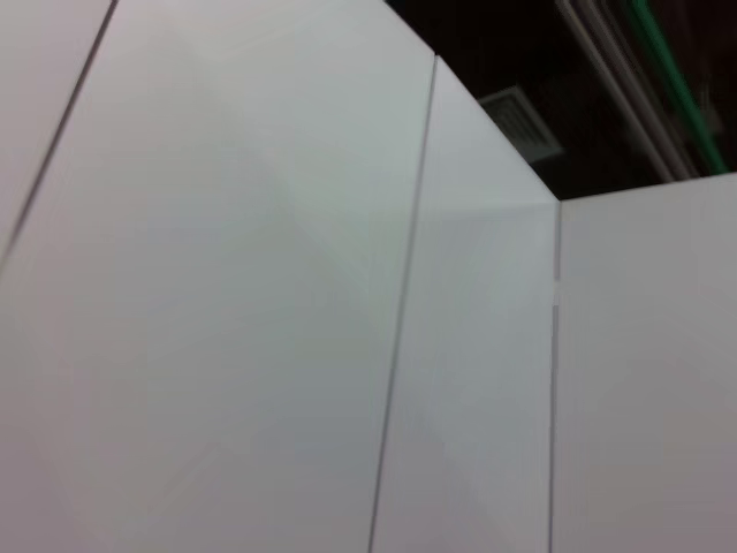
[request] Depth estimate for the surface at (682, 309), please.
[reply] 0.986 meters
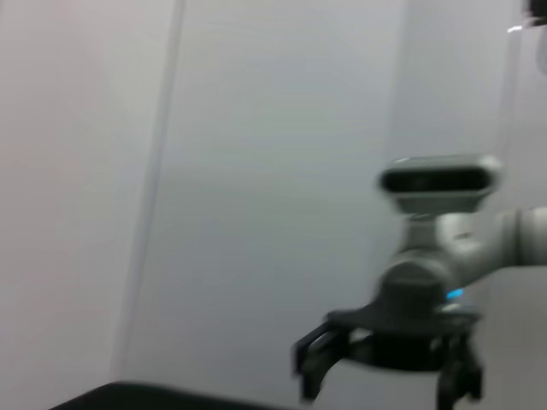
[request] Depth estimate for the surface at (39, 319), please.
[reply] 0.666 meters
